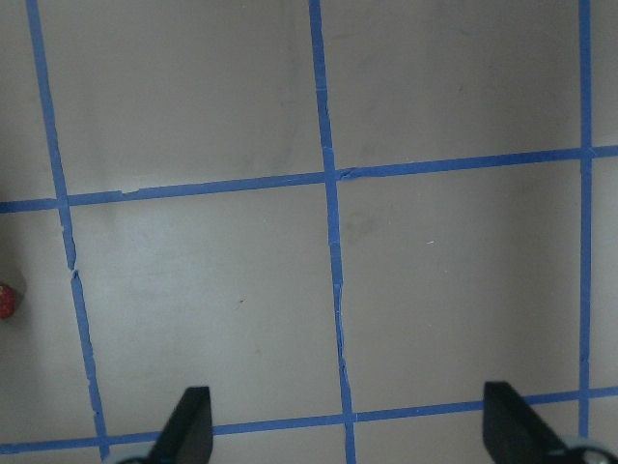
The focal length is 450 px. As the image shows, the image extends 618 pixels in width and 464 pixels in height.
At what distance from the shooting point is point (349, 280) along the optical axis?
0.425 metres

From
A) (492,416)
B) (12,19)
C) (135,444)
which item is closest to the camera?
(492,416)

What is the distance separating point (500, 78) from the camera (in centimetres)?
40.0

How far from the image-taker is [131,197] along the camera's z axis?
0.408 m

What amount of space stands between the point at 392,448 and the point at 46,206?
1.329ft

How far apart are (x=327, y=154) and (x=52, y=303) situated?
0.958 ft

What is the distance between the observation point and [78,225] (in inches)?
16.14

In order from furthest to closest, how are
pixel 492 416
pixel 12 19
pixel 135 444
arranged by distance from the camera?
pixel 135 444
pixel 12 19
pixel 492 416

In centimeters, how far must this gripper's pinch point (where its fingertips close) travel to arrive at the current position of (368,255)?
26.7

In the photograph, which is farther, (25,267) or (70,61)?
(25,267)

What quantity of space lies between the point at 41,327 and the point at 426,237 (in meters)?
0.373

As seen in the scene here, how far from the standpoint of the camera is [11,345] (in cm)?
42.5

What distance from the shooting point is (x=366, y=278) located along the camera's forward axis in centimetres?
42.5

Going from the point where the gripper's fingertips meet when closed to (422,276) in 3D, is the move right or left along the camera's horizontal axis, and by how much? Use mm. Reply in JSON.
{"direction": "right", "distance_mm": 94}

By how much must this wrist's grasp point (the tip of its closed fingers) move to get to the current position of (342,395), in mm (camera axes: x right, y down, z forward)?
(19, 102, 282)

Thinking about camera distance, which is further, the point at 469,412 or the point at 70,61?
the point at 469,412

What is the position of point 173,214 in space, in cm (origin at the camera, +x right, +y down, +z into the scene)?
(-12.6, -1.8, 41.1)

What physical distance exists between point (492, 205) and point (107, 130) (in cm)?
35.7

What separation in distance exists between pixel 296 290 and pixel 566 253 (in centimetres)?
25.9

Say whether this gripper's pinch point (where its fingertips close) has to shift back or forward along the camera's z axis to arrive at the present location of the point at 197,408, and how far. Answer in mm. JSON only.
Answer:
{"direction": "back", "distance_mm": 30}

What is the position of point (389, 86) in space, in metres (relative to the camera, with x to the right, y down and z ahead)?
(0.071, -0.131, 0.399)

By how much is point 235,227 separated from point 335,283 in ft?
0.354

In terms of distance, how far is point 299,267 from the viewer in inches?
16.61

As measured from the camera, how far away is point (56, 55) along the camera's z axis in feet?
1.271

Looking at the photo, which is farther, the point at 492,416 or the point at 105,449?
the point at 105,449

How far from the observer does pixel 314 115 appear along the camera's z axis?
40.1 centimetres

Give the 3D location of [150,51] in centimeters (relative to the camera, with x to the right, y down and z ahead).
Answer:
(-13.9, -15.8, 38.9)
